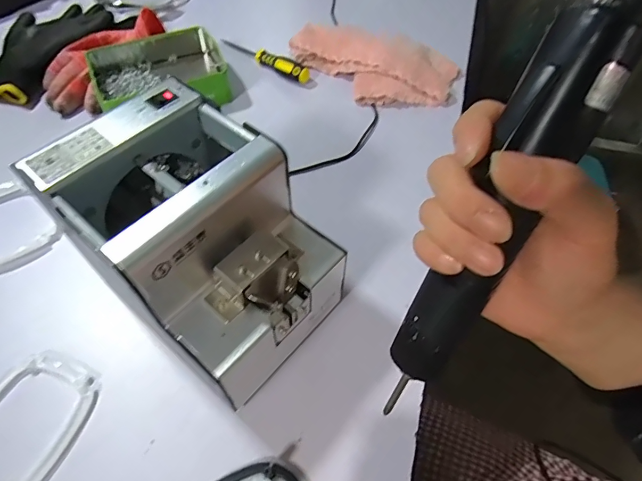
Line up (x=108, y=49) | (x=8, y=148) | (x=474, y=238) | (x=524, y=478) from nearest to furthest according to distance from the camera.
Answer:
(x=474, y=238)
(x=524, y=478)
(x=8, y=148)
(x=108, y=49)

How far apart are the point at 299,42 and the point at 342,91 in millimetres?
100

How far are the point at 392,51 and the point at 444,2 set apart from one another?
265 mm

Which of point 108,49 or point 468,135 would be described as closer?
point 468,135

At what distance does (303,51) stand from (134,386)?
452mm

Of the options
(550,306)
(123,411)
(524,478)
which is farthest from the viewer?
(524,478)

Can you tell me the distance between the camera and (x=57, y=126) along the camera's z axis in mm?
503

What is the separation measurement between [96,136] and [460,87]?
44.2cm

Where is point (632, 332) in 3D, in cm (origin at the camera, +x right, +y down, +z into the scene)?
(17.8, 5.3, 24.3)

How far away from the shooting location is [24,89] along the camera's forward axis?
0.501 meters

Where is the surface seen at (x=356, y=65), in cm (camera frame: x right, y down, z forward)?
(4.5, -22.2, 53.7)

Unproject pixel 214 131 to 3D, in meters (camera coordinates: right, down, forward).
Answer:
(-0.080, -0.082, 0.316)

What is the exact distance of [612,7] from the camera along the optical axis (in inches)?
6.65

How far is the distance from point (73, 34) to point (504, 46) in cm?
101.1

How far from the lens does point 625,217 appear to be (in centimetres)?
106.2

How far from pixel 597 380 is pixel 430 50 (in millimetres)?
431

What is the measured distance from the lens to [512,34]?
3.539 feet

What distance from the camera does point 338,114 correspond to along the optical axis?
0.532m

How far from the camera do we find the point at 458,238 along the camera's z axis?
20.3cm

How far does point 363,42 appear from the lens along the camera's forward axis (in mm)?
541

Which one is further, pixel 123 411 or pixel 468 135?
pixel 123 411

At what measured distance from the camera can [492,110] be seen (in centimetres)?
20.3

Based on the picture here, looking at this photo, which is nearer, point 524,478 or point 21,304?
point 21,304
